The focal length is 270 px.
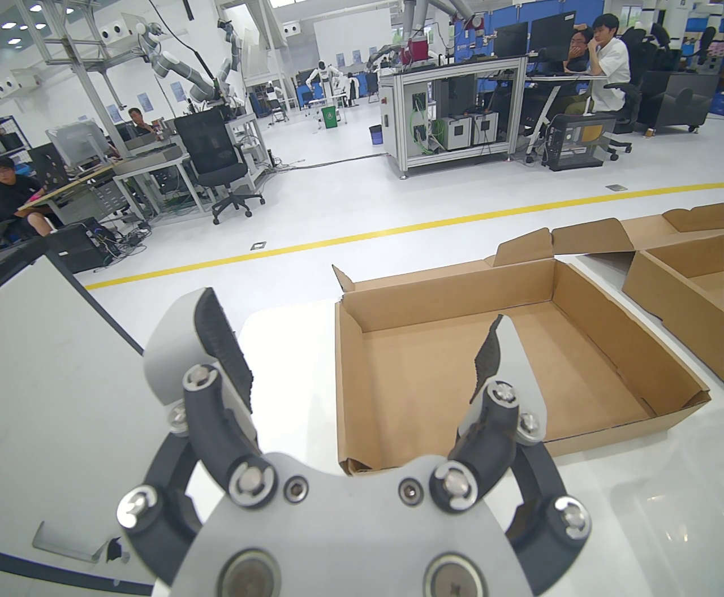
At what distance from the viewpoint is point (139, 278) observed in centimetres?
230.7

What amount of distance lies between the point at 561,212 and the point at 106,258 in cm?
419.5

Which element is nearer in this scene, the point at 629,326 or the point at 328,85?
the point at 629,326

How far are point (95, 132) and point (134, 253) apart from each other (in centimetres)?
201.1

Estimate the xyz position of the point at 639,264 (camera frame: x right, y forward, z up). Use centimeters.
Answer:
(39.7, 34.7, 5.1)

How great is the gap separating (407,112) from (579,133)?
163.4 cm

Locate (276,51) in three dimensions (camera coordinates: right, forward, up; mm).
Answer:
(-1588, 5314, 5208)

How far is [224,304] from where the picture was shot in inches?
70.53

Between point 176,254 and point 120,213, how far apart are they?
1.909m

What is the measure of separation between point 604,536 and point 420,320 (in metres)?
0.288

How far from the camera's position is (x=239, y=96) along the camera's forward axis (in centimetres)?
370.4

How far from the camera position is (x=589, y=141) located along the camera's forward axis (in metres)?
2.407

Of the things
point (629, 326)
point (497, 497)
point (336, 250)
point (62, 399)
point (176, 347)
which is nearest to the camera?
point (176, 347)

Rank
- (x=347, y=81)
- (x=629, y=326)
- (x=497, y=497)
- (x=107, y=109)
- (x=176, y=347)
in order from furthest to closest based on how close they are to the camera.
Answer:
(x=347, y=81) > (x=107, y=109) > (x=629, y=326) > (x=497, y=497) > (x=176, y=347)

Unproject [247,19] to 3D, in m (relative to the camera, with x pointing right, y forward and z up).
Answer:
(-1.904, 4.494, 5.105)

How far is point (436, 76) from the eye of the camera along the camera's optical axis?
7.856 feet

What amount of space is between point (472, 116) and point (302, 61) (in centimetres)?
505.5

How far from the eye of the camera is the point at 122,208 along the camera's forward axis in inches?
137.27

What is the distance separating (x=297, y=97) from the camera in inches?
235.94

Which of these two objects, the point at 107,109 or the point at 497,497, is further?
the point at 107,109

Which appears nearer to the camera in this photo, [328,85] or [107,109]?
[107,109]

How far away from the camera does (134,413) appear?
502mm

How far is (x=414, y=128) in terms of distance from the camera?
272.6 cm
